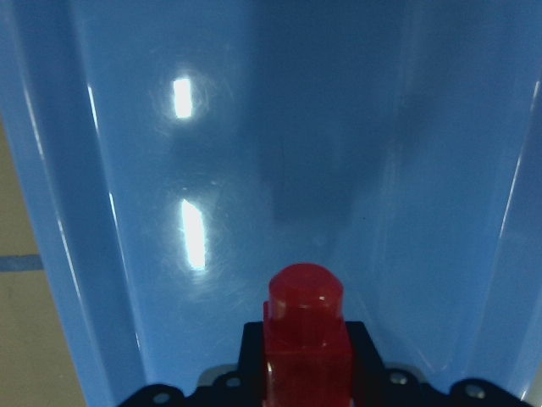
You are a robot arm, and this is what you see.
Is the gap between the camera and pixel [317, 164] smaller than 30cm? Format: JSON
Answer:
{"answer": true}
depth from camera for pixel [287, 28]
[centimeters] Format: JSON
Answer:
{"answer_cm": 17}
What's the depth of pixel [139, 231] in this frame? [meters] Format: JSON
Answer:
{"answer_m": 0.20}
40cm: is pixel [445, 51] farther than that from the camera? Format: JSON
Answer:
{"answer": false}
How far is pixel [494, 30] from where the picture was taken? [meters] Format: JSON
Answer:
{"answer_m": 0.18}
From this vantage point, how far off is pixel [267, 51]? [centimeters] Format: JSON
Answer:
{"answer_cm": 17}
